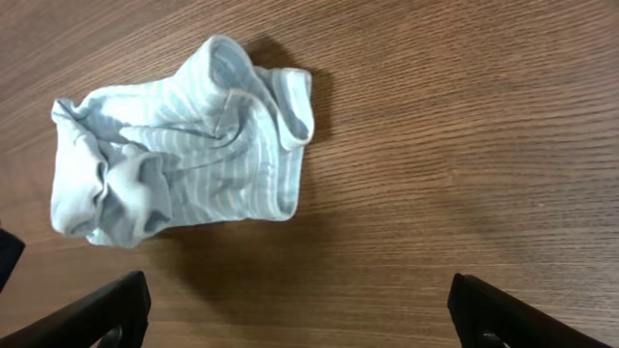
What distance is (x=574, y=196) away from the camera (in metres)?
0.15

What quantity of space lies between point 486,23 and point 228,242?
20.7cm

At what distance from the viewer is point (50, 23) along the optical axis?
0.26 meters

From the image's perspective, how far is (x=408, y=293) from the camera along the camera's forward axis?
19.0 cm

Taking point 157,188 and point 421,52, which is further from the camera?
point 157,188

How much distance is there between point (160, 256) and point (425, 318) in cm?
20.7

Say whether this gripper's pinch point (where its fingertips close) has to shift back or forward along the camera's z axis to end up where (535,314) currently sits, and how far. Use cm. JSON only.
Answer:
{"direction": "back", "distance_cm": 2.8}

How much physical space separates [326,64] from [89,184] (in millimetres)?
185

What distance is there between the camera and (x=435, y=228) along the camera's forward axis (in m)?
0.18

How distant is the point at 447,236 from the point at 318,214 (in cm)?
7.7

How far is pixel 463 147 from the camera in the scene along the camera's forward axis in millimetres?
166

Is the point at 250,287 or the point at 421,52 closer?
the point at 421,52

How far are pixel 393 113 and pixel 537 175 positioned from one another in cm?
7.8

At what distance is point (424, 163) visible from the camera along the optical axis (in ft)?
0.57

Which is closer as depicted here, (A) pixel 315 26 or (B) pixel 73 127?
(A) pixel 315 26

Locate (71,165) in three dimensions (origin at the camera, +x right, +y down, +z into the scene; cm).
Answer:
(-17.8, -0.5, 23.5)

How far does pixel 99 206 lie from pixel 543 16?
0.945 feet

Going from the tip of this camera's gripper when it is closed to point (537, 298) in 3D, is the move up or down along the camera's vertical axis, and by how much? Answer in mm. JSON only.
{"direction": "down", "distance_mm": 32}

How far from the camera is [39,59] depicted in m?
0.27

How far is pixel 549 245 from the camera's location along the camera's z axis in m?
0.16

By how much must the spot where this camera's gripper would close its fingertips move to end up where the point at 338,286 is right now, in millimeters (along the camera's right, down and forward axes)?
(22, 40, 112)

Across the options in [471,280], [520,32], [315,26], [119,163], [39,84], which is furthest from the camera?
[39,84]

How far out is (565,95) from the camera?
0.15 meters

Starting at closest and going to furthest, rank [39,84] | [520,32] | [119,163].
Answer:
1. [520,32]
2. [119,163]
3. [39,84]

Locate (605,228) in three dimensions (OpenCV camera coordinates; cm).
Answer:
(14.5, 2.7, 15.0)

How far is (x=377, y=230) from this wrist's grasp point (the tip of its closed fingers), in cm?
10.5

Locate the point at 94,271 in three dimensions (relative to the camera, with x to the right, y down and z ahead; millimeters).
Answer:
(-200, 93, 293)
